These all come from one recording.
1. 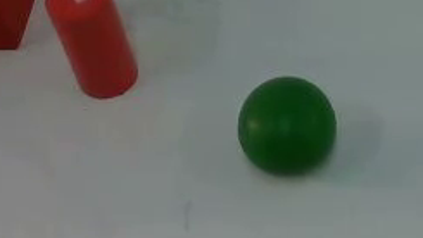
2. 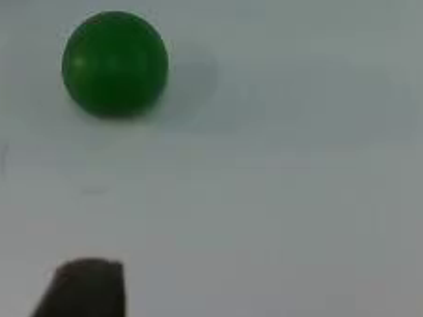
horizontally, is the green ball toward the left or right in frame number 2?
Left

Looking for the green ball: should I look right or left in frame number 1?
Right

